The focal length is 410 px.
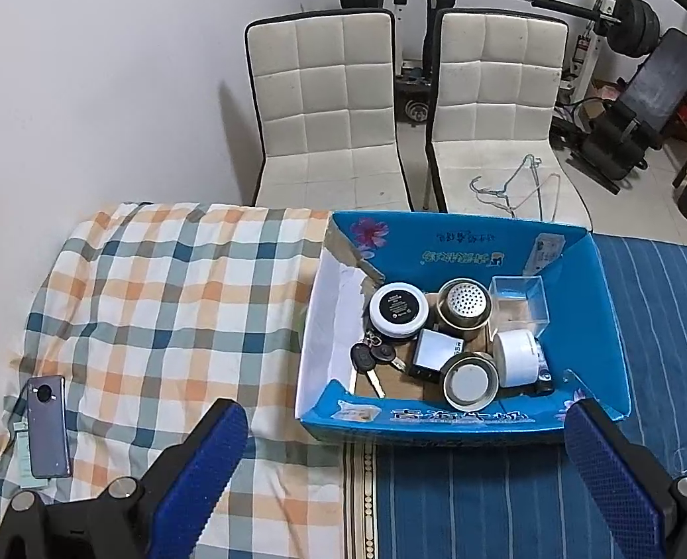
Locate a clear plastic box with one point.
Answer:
[521, 298]

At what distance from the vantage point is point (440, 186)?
1060mm

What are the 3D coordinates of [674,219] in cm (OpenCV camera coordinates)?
(156.2, -30.1, 144.6)

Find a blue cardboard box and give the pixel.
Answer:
(448,421)

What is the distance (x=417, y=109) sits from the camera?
1821 mm

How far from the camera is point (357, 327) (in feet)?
1.685

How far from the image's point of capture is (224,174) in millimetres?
1257

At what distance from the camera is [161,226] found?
63.0 cm

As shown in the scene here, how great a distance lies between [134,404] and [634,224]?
188.2cm

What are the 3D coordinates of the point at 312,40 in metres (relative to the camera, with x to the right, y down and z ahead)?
(-0.102, -0.624, 0.937)

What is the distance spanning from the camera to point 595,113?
1635 mm

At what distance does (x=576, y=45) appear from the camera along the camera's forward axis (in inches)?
64.32

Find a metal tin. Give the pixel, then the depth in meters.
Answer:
[471,381], 0.424 meters

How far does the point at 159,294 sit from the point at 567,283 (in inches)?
22.63

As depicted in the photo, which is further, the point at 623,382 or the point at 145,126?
the point at 145,126

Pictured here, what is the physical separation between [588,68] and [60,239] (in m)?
2.237

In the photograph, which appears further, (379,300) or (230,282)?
(230,282)

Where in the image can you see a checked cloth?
(169, 298)

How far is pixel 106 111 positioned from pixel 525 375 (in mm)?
840

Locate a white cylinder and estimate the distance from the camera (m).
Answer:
(517, 358), 0.414 m

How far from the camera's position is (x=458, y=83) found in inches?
39.80

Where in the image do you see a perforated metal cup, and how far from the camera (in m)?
(464, 303), 0.470 m

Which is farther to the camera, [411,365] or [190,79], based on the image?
[190,79]
